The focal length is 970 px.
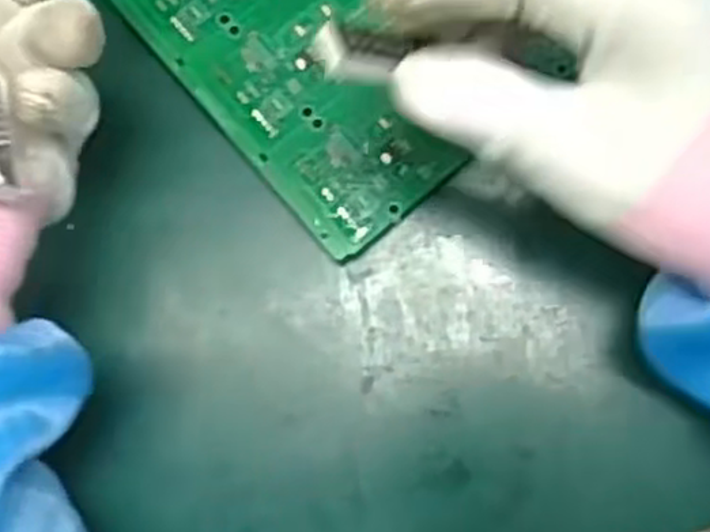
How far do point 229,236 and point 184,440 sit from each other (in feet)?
0.227

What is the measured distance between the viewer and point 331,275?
0.336 meters

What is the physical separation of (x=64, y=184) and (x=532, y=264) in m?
0.154

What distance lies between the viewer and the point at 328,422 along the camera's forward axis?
33.2 centimetres

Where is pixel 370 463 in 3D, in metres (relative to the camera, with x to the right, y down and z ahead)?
(0.006, 0.064, 0.328)

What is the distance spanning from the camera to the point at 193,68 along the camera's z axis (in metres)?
0.341

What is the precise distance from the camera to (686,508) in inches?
12.70

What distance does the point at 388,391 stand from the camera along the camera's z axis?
1.083 ft

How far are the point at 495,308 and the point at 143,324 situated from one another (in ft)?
0.393

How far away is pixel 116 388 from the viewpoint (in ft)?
1.102

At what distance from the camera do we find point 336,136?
0.336 meters

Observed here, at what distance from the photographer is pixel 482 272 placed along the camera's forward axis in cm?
33.4

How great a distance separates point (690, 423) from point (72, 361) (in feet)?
0.652

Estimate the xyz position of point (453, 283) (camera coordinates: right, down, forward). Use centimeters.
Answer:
(3.4, 0.6, 33.4)

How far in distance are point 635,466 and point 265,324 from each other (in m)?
0.133

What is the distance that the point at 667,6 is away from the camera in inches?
9.57

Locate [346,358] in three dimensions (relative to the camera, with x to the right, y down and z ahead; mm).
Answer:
(-2, 31, 333)

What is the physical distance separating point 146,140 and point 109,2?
0.174 ft
